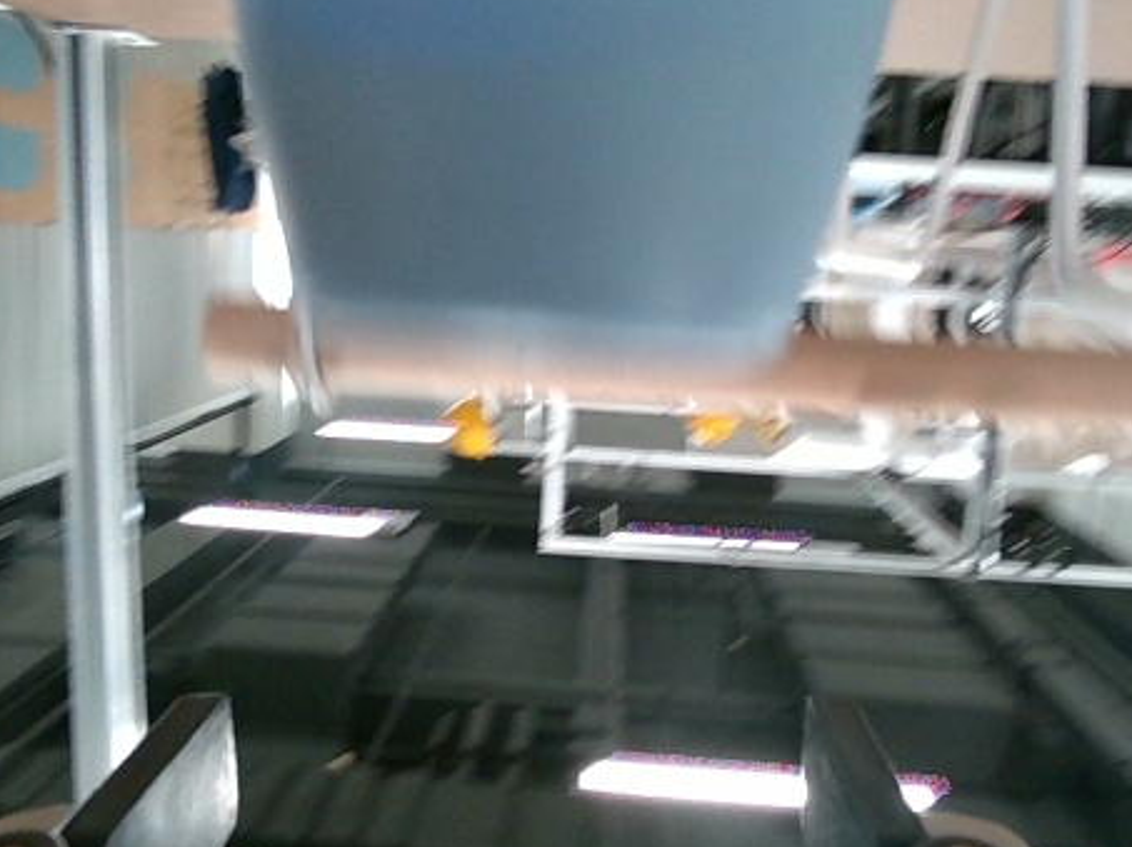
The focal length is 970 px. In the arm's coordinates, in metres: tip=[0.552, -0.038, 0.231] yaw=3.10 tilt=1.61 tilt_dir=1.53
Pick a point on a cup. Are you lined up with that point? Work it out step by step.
Cup: at (573, 56)
Spot straight below the gripper: (539, 366)
Offset right in the picture ≈ 0.002 m
Offset up in the picture ≈ 0.012 m
Picture right, in the arm's axes = (cos(yaw), sin(yaw)) = (cos(3.10), sin(3.10)) = (-0.999, 0.042)
Picture up, in the arm's axes = (-sin(yaw), cos(yaw)) = (-0.042, -0.999)
Move = offset right × picture right + offset up × picture up = 0.002 × (-0.999, 0.042) + 0.012 × (-0.042, -0.999) = (-0.003, -0.012) m
Goal = tip + move = (0.552, -0.038) + (-0.003, -0.012) = (0.549, -0.050) m
Length of the move = √((-0.003)² + (-0.012)²) = 0.012 m
Lined up (within 0.02 m)? 0.012 < 0.02, so yes
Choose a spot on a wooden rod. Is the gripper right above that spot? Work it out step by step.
Wooden rod: at (1073, 376)
Spot straight below the gripper: (539, 366)
Offset right in the picture ≈ 0.084 m
Offset up in the picture ≈ 0.001 m
Picture right, in the arm's axes = (cos(yaw), sin(yaw)) = (cos(3.10), sin(3.10)) = (-0.999, 0.042)
Picture up, in the arm's axes = (-sin(yaw), cos(yaw)) = (-0.042, -0.999)
Move = offset right × picture right + offset up × picture up = 0.084 × (-0.999, 0.042) + 0.001 × (-0.042, -0.999) = (-0.084, 0.003) m
Goal = tip + move = (0.552, -0.038) + (-0.084, 0.003) = (0.468, -0.035) m
Length of the move = √((-0.084)² + 0.003²) = 0.084 m
Lined up (within 0.02 m)? 0.084 ≥ 0.02, so no
